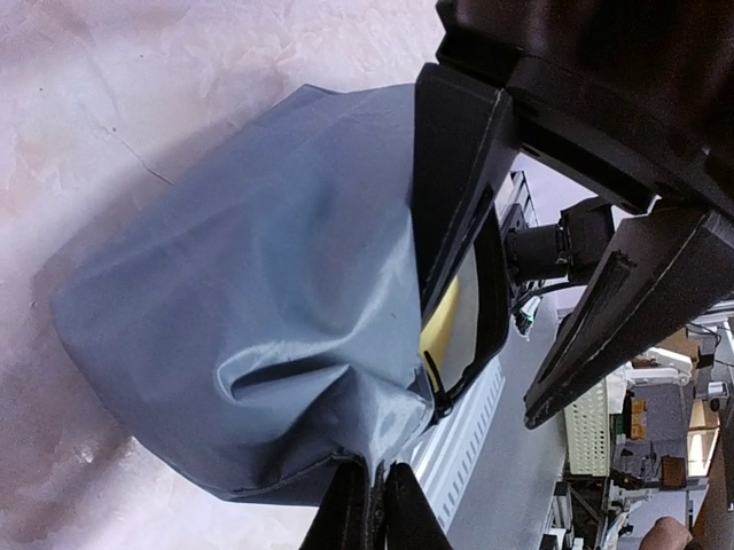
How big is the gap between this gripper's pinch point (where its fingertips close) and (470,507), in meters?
0.282

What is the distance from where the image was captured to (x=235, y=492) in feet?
0.270

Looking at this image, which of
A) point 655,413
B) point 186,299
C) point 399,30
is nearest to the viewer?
point 186,299

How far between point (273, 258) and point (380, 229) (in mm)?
25

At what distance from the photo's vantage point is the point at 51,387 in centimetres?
9.3

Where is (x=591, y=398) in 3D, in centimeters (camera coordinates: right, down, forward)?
(38.9, 21.4, 61.3)

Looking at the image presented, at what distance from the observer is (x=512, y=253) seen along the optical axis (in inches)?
16.99

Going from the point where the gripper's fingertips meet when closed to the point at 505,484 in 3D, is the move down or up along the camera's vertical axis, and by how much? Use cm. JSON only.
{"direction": "down", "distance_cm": 17.9}

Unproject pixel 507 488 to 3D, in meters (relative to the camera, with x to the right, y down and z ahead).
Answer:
(0.157, 0.240, 0.395)

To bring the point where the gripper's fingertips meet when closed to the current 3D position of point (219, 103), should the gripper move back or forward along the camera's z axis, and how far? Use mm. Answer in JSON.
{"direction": "forward", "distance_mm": 64}

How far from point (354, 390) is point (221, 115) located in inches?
5.41

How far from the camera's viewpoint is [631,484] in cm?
245.5

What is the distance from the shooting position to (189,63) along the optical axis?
0.146m

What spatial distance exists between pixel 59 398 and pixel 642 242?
17.1 centimetres

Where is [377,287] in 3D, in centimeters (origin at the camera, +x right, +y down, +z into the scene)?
(0.2, 0.2, 8.5)

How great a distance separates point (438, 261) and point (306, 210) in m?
0.035

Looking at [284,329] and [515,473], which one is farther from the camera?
[515,473]

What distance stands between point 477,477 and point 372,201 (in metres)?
0.323

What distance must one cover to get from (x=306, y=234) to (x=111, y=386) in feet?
0.205

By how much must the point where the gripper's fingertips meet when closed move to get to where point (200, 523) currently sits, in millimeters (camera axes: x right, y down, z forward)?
(-66, 44, 32)

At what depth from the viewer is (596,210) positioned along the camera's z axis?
15.05 inches

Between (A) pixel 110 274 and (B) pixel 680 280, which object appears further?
(A) pixel 110 274

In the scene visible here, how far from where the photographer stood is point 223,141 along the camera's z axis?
0.159 meters

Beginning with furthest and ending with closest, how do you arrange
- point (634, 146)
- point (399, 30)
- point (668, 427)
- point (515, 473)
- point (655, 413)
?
1. point (655, 413)
2. point (668, 427)
3. point (515, 473)
4. point (399, 30)
5. point (634, 146)

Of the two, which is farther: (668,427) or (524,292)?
(668,427)

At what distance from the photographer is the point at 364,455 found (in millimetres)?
74

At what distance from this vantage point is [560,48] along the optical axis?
0.069 meters
